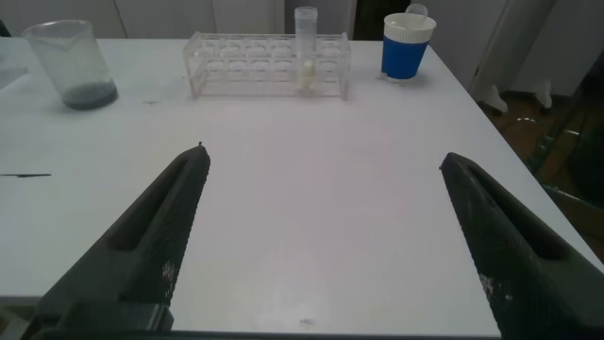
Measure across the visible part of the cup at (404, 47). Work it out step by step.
True size ≈ 6.3 cm
Opposite edges: (383, 46), (425, 48)
Size in pixels = √((425 - 383)² + (48 - 46)²) = 42 px
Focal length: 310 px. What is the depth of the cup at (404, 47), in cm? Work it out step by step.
Distance from the camera = focal length · true size / size in pixels = 310 · 6.3 / 42 = 46.5 cm
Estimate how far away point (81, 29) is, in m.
0.414
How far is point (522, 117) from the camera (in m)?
1.671
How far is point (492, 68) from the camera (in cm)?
154.9
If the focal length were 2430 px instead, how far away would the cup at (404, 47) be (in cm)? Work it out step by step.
Distance from the camera = focal length · true size / size in pixels = 2430 · 6.3 / 42 = 364.5 cm
